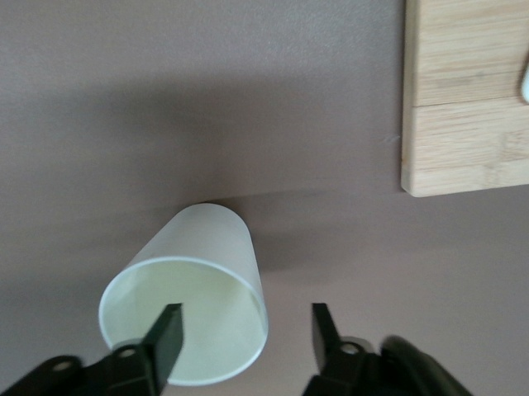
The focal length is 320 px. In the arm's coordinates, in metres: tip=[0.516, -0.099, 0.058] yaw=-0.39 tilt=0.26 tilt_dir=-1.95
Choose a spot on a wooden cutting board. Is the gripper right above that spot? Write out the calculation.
Wooden cutting board: at (465, 121)
Spot straight below the gripper: (245, 306)
Offset right in the image ≈ 0.124 m
Offset up in the image ≈ 0.090 m
Image right, in the arm's axes = (cos(yaw), sin(yaw)) = (cos(-0.39), sin(-0.39)) = (0.925, -0.380)
Image up, in the arm's axes = (-sin(yaw), cos(yaw)) = (0.380, 0.925)
Move = offset right · image right + offset up · image up = 0.124 · (0.925, -0.380) + 0.090 · (0.380, 0.925) = (0.149, 0.036) m
Target = tip + move = (0.516, -0.099) + (0.149, 0.036) = (0.665, -0.063) m
Length of the move = √(0.149² + 0.036²) = 0.153 m
Lined up (within 0.02 m)? 0.153 ≥ 0.02, so no
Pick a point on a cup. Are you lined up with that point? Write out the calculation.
Cup: at (197, 247)
Spot straight below the gripper: (245, 306)
Offset right in the image ≈ -0.020 m
Offset up in the image ≈ 0.044 m
Image right, in the arm's axes = (cos(yaw), sin(yaw)) = (cos(-0.39), sin(-0.39)) = (0.925, -0.380)
Image up, in the arm's axes = (-sin(yaw), cos(yaw)) = (0.380, 0.925)
Move = offset right · image right + offset up · image up = -0.020 · (0.925, -0.380) + 0.044 · (0.380, 0.925) = (-0.002, 0.048) m
Target = tip + move = (0.516, -0.099) + (-0.002, 0.048) = (0.514, -0.051) m
Length of the move = √((-0.002)² + 0.048²) = 0.048 m
Lined up (within 0.02 m)? 0.048 ≥ 0.02, so no
